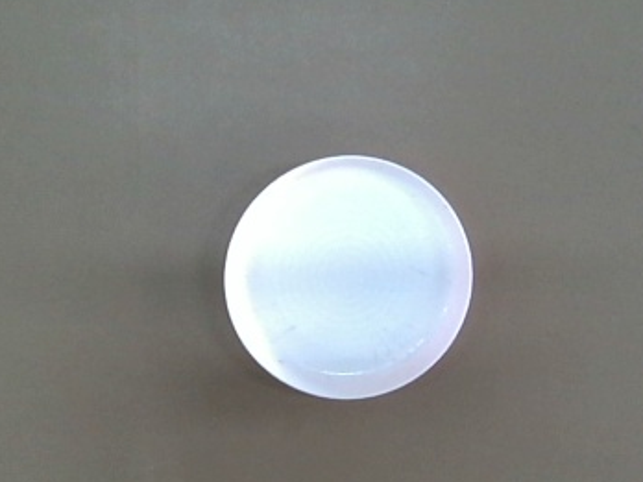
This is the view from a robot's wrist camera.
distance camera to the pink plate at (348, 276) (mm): 548
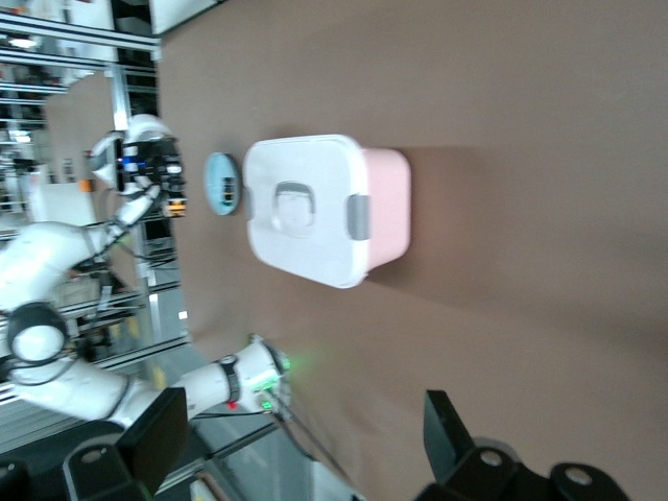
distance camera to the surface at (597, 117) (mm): 471
